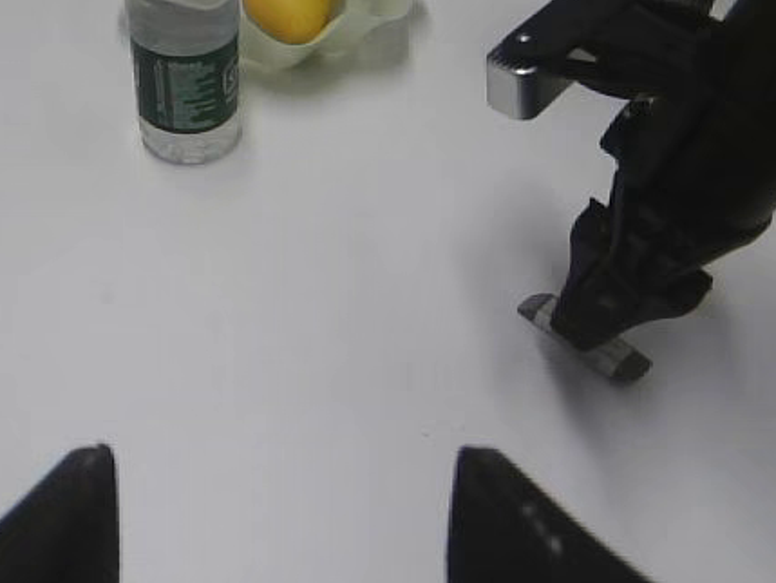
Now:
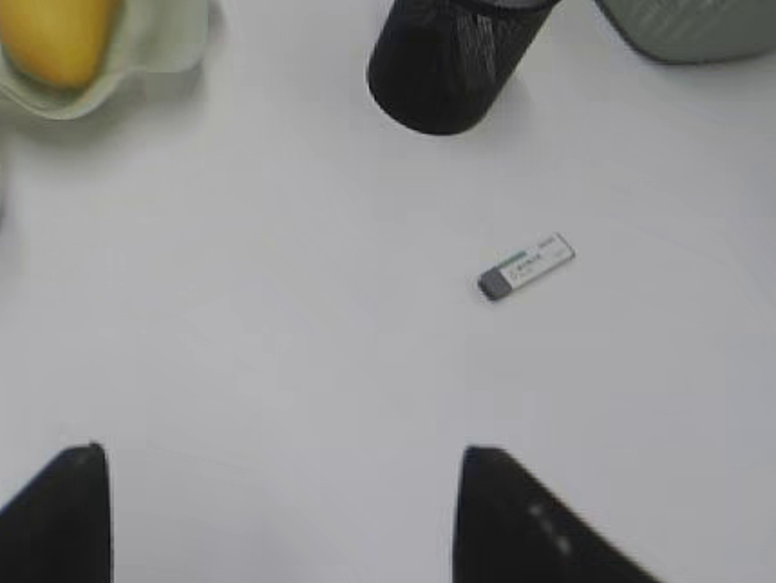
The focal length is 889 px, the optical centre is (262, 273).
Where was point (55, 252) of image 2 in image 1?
[280, 162]
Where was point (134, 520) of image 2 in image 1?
[339, 346]
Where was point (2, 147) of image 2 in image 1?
[242, 93]
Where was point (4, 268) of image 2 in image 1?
[239, 170]
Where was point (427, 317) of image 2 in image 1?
hidden
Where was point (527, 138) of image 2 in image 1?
hidden
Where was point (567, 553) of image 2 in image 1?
on the gripper
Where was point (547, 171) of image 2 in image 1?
hidden
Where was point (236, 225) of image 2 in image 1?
[435, 151]
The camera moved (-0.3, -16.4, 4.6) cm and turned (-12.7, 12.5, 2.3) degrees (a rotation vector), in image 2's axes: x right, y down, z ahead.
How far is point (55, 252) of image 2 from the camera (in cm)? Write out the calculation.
In image 1: (280, 162)
Lens distortion: small
With the camera's turn undone = (280, 162) rotated by (12.7, -12.5, -2.3) degrees = (69, -49)
Shift in y = -49 − 252 = -301 px
Pixels from centre = -49 − 273 = -322 px
Depth = (focal length × move down − pixels from centre × move ahead) / shift = (889 × (-16.4) − (-322) × 4.6) / (-301) = (-14579.6 − (-1481.2)) / (-301) = -13098.4 / (-301) = 43.5 cm
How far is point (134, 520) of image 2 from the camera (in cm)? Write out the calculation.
In image 1: (339, 346)
Lens distortion: small
With the camera's turn undone = (339, 346) rotated by (12.7, -12.5, -2.3) degrees = (142, 148)
Shift in y = 148 − 520 = -372 px
Pixels from centre = 148 − 273 = -125 px
Depth = (focal length × move down − pixels from centre × move ahead) / shift = (889 × (-16.4) − (-125) × 4.6) / (-372) = (-14579.6 − (-575)) / (-372) = -14004.6 / (-372) = 37.6 cm
